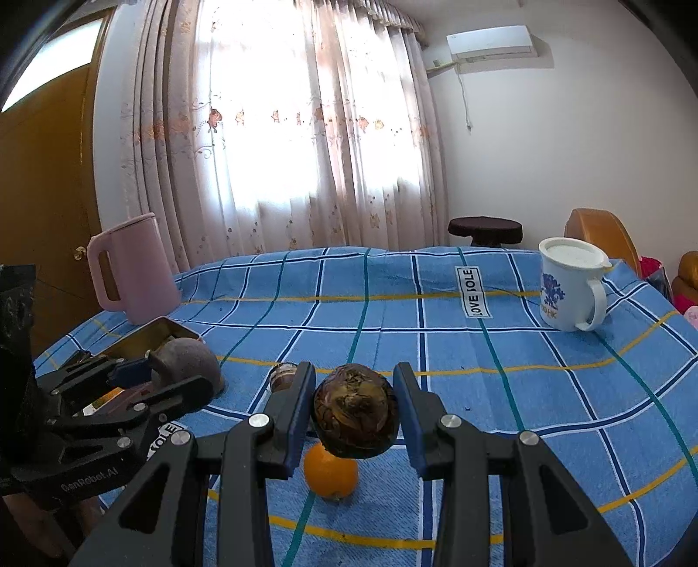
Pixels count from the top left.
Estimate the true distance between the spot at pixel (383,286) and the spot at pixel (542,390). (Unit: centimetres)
Approximately 26 centimetres.
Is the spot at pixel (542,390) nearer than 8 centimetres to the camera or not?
No.
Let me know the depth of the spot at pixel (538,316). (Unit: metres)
Approximately 0.30 metres.
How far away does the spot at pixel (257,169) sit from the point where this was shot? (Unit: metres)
Approximately 1.13 metres.
